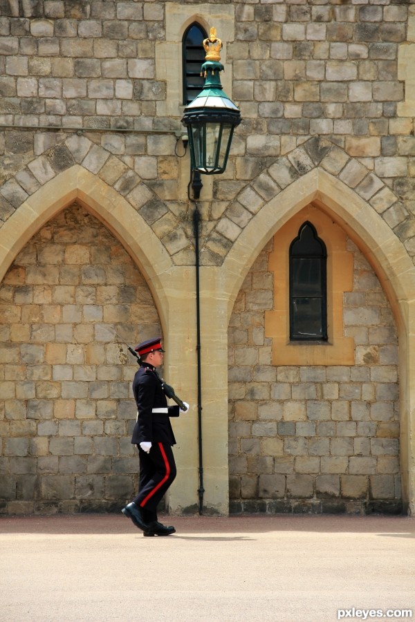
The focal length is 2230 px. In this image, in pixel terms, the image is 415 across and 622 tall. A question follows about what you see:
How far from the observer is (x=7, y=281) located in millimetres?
20812

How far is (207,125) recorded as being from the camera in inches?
734

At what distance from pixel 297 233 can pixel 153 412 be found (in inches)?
181

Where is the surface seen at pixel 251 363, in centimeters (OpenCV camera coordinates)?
(42, 50, 2109)

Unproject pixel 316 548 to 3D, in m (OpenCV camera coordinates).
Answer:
(0.78, 1.69, 15.89)

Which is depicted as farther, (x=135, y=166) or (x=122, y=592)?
(x=135, y=166)

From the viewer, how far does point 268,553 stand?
50.1 ft

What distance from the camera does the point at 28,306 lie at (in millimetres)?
20781

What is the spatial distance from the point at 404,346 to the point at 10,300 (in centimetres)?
370

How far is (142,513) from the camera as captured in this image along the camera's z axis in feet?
55.8

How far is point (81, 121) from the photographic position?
66.4ft

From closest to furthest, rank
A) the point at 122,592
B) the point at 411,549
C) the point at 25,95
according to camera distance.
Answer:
the point at 122,592 → the point at 411,549 → the point at 25,95

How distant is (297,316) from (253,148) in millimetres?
1856

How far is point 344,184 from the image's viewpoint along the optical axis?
2070 cm

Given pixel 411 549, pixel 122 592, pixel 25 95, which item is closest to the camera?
pixel 122 592

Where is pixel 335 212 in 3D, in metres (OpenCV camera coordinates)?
(1.21, -0.93, 20.97)

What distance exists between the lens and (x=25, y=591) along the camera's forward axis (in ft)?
41.2

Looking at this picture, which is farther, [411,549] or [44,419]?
[44,419]

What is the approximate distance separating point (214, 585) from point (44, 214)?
7981mm

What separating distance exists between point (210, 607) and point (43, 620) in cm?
101

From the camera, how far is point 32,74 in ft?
66.2

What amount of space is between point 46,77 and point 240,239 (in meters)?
2.30
